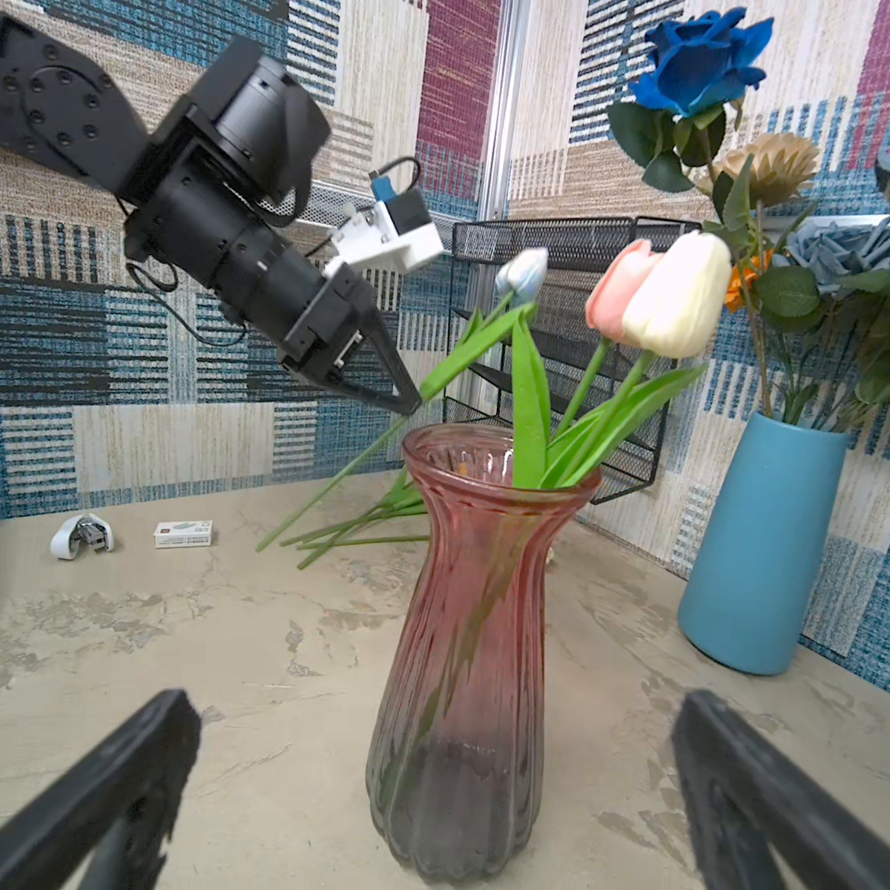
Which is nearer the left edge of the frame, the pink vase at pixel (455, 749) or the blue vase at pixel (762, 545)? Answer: the pink vase
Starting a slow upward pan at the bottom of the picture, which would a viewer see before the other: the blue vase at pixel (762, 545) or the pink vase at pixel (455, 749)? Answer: the pink vase
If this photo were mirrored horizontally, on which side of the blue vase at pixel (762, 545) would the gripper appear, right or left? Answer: right
